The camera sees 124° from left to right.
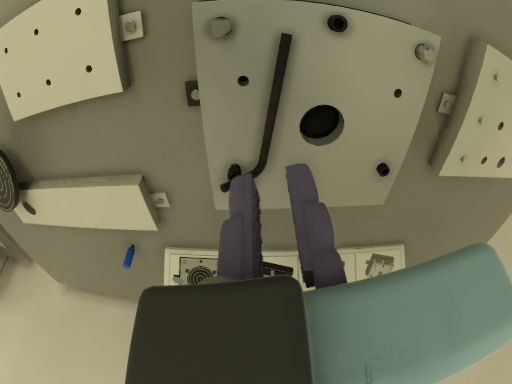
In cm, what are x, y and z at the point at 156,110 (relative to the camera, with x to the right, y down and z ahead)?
(-9.4, -7.7, 20.2)

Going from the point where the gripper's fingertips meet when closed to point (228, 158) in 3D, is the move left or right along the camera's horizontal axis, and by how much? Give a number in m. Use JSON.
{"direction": "left", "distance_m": 0.019}

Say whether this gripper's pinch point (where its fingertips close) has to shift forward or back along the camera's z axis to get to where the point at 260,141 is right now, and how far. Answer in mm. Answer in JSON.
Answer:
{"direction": "forward", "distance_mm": 32}

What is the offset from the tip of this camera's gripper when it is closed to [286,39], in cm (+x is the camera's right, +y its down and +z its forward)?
(1.5, -7.4, -1.6)

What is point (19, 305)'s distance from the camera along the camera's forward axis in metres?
0.435

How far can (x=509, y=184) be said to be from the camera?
0.288m

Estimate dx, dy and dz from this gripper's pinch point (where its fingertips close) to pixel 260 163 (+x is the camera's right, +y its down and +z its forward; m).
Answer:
(0.002, -0.015, 0.038)

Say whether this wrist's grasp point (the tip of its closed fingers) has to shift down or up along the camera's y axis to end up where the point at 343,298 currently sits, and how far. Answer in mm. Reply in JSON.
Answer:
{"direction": "down", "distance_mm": 29}

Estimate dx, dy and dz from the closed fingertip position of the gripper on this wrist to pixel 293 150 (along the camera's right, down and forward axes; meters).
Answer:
(0.025, -0.024, 0.038)

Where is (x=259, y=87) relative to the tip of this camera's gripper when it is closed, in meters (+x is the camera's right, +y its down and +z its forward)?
(0.001, -0.056, 0.007)

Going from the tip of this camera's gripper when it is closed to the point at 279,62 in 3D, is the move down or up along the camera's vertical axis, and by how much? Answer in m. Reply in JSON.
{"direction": "up", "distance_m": 0.065}

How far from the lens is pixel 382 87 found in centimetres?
12.4

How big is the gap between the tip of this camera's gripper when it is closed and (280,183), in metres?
0.060

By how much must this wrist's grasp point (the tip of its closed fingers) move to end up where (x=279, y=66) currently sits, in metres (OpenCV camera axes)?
(0.012, -0.063, -0.006)

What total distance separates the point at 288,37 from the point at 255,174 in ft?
0.292

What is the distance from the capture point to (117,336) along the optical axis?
1.476 ft

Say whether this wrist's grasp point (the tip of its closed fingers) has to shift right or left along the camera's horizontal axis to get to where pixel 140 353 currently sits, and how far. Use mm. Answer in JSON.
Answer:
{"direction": "left", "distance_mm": 20}

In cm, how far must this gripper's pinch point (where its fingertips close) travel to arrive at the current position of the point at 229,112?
5.0
